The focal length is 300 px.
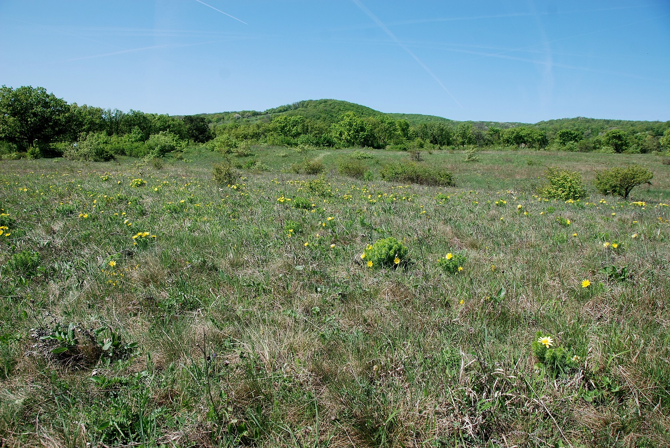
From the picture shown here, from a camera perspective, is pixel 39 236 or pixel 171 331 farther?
pixel 39 236

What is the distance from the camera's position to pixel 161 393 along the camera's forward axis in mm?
1840

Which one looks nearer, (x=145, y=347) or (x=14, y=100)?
(x=145, y=347)

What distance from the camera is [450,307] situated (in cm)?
277

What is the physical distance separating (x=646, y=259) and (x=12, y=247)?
25.6 ft

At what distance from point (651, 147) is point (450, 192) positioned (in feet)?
319

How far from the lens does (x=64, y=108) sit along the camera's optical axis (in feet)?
134

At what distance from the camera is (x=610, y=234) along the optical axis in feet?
16.5

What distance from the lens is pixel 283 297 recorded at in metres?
2.96

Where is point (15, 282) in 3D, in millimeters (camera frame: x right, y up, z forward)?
(-3245, -598, 3051)

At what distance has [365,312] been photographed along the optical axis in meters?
2.62

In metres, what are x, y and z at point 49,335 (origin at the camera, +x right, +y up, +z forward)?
(-2.06, -0.80, 2.16)

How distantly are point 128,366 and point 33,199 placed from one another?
7508 mm

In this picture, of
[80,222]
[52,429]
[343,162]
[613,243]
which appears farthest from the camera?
[343,162]

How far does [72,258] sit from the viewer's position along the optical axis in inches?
145

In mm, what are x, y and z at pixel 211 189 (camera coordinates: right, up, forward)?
(-3873, 1087, 9430)

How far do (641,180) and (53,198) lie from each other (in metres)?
26.2

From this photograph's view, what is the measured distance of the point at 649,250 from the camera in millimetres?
3977

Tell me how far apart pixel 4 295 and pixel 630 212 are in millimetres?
11760

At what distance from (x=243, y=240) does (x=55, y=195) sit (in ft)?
21.5

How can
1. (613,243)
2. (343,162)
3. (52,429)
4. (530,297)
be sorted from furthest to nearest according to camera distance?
(343,162) > (613,243) > (530,297) > (52,429)

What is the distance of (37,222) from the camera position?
202 inches

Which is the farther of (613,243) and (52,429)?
(613,243)
